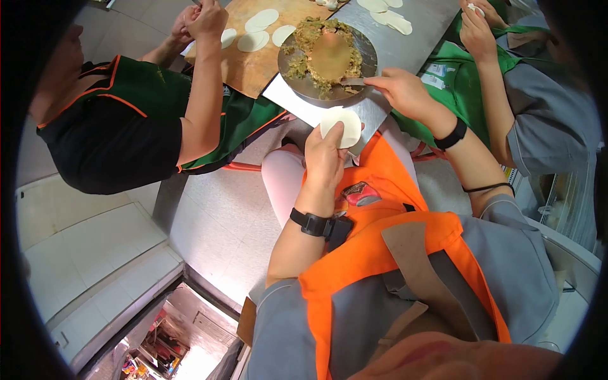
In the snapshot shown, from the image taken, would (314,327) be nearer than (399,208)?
Yes

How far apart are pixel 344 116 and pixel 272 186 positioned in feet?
1.177

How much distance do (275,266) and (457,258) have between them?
299 mm

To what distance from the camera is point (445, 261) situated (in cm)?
19.3

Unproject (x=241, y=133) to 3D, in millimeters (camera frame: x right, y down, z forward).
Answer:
(-197, -179, 501)

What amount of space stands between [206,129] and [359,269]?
35.2cm

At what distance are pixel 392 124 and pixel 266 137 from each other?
751 mm

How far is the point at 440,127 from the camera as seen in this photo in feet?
0.882

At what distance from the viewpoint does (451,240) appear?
0.196 meters

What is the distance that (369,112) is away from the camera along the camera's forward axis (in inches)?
16.50

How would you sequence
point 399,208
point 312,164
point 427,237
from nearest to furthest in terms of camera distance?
point 427,237
point 312,164
point 399,208

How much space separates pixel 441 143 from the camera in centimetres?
29.6

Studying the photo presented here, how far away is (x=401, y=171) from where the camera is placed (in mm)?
501

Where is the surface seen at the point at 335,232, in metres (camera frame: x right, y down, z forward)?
(0.040, 0.062, 0.336)

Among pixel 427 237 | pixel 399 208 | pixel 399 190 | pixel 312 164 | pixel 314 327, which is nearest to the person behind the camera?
pixel 314 327

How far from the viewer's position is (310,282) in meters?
0.241

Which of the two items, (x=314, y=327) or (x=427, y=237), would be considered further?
(x=427, y=237)

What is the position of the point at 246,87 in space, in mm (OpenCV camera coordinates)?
(-164, -277, 416)

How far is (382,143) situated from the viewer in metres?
0.519

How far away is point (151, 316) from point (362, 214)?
62.34 inches

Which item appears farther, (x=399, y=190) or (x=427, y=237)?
(x=399, y=190)

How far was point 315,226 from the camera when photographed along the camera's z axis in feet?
1.095

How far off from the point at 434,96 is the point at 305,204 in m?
0.471
